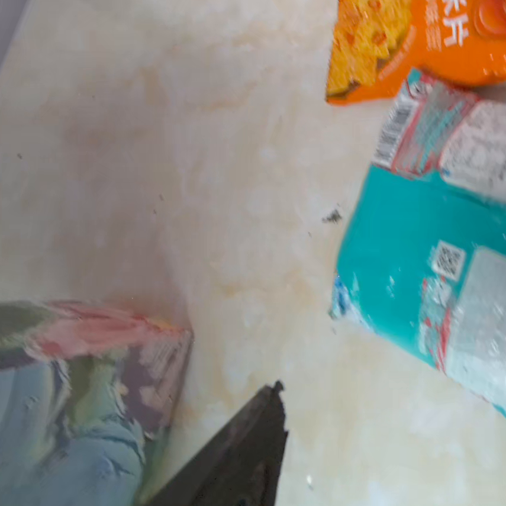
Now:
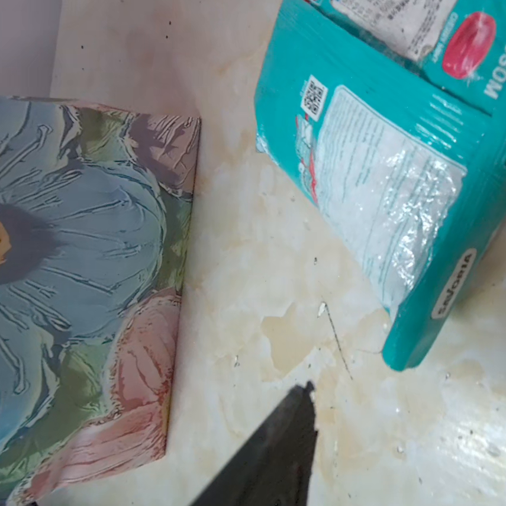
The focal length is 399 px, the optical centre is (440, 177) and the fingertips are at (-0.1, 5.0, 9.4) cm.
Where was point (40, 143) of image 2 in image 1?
[25, 427]
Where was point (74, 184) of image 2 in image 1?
[58, 472]
